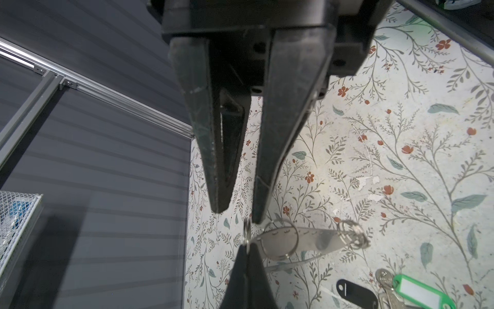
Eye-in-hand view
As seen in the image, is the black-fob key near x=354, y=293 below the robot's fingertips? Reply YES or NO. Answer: YES
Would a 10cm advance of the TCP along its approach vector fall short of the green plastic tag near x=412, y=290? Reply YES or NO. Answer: NO
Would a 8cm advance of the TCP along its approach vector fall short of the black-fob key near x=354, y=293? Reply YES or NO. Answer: NO
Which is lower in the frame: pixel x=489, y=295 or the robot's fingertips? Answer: pixel x=489, y=295
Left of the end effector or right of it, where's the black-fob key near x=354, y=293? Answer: right
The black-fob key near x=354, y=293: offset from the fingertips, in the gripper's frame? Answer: right by 14.4cm, down by 16.9cm, forward by 6.5cm
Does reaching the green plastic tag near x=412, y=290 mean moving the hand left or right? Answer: right
